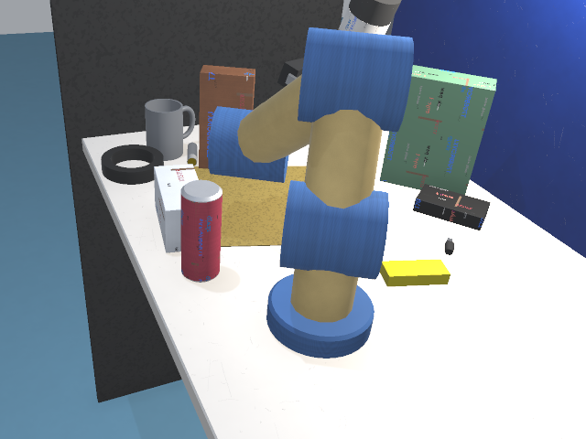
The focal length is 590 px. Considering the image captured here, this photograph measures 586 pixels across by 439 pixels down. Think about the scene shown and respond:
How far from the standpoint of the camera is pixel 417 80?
0.989 meters

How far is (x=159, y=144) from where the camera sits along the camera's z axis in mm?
1070

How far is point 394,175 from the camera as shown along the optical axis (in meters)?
1.084

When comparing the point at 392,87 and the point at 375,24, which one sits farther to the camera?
the point at 375,24

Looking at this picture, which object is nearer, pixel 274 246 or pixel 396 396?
pixel 396 396

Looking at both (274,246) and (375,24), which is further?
(375,24)

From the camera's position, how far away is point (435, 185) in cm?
106.9

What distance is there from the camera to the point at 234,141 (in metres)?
0.818

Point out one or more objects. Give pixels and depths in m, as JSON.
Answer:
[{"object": "can", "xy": [200, 230], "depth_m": 0.750}, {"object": "block", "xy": [414, 273], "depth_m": 0.837}, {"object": "box", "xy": [439, 130], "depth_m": 1.019}]

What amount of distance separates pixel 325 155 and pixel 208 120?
441mm

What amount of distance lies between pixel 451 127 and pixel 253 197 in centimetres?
35.1

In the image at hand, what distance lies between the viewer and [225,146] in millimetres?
821

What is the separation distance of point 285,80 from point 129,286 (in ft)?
2.682

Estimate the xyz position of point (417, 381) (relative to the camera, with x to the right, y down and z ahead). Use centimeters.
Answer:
(14.2, 18.6, 69.0)

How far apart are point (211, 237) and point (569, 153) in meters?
0.622

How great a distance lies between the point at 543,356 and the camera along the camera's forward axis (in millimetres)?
748

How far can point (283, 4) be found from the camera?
1.356m

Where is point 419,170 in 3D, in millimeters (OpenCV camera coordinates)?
(223, -86, 1065)
